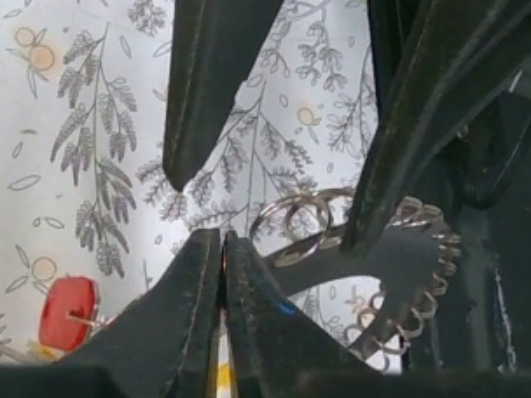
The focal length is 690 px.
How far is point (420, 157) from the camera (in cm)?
13.8
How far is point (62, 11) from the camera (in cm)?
29.8
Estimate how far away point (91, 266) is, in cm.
27.0
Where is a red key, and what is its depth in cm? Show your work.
Position in the image: (74, 295)
Edges: (59, 350), (77, 279)
Apparent size = sqrt((77 - 59)^2 + (350 - 279)^2) = 73 px
Actual size ≈ 2.6 cm
Distance from the camera = focal length * actual size / apparent size = 690 * 2.6 / 73 = 24.6 cm
